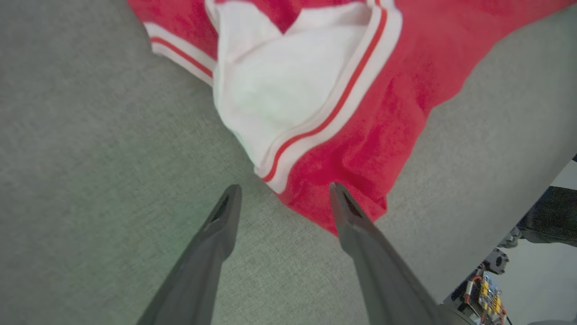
please estimate depth for the spot at pixel (225, 251)
Answer in centimetres.
Answer:
approximately 8.0 centimetres
Let me know the depth of the spot at pixel (62, 29). Answer in centimetres.
Answer:
approximately 12.1 centimetres
Looking at this photo, what's the depth of the spot at pixel (396, 149) in centimetres?
Answer:
approximately 15.8 centimetres
How far does the camera sit from the spot at pixel (184, 264) in centimetres?
Answer:
approximately 6.4 centimetres
quick q: the spot at pixel (488, 42) farther from cam than the spot at pixel (189, 187)?
Answer:
yep
Depth of the spot at pixel (199, 15) from the viewer in centimetres?
Answer:
approximately 12.6 centimetres
